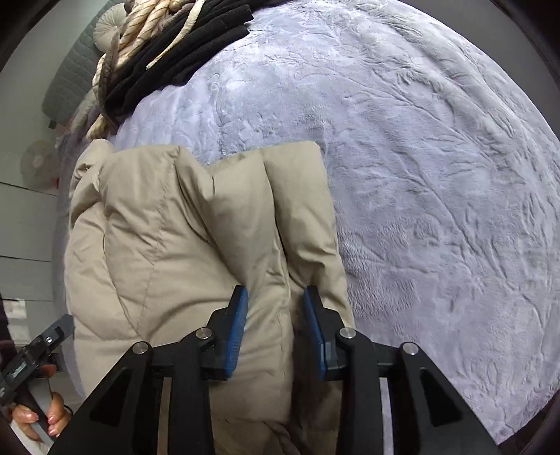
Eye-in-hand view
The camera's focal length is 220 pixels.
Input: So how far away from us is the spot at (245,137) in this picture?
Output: 20.8 cm
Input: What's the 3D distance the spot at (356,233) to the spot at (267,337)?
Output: 9.2 cm
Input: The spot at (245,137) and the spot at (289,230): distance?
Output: 13.5 cm
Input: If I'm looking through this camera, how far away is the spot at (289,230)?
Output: 12.8 cm
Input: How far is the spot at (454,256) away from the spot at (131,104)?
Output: 59.1 cm
